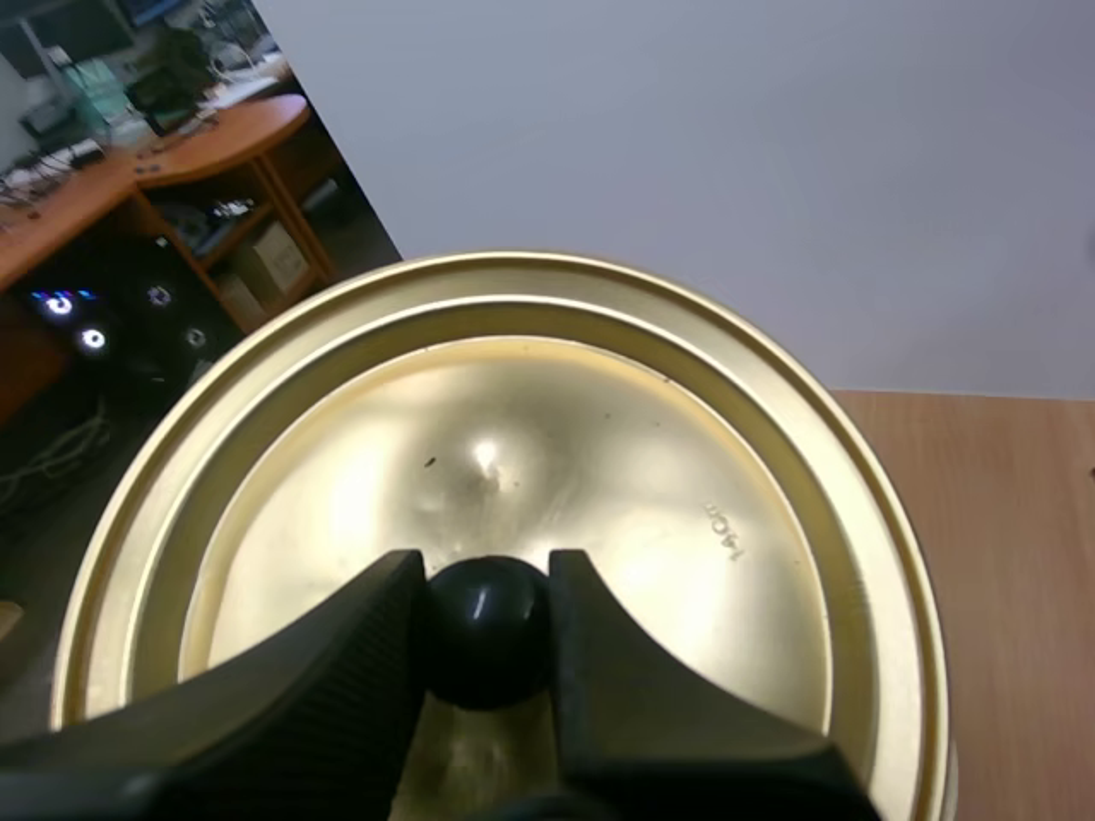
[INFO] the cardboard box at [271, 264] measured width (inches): 8.9
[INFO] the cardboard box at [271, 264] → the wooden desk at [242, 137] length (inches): 21.1
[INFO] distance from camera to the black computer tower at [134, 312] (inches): 75.5
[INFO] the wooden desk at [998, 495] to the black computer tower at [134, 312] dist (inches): 84.7
